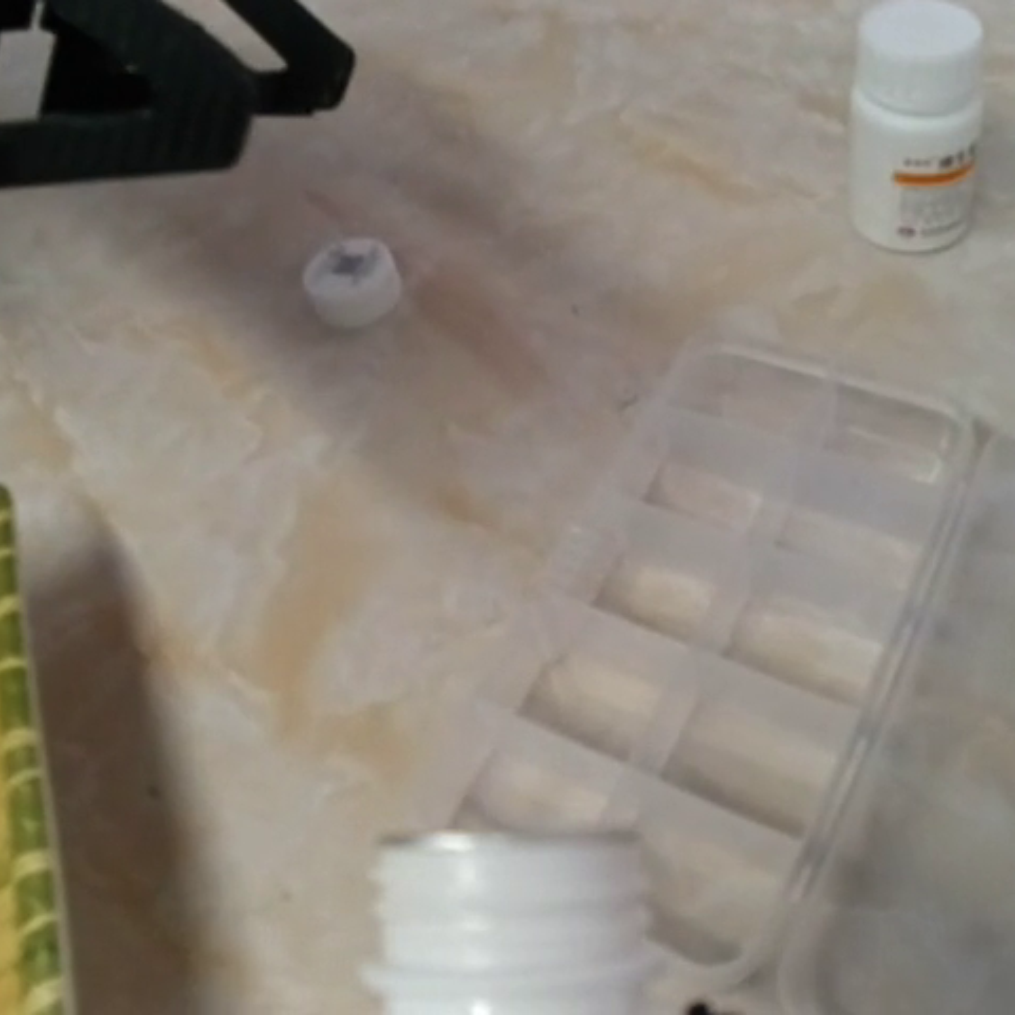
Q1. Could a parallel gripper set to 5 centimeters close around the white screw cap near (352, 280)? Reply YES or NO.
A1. YES

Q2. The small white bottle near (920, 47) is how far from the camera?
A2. 22.5 centimeters

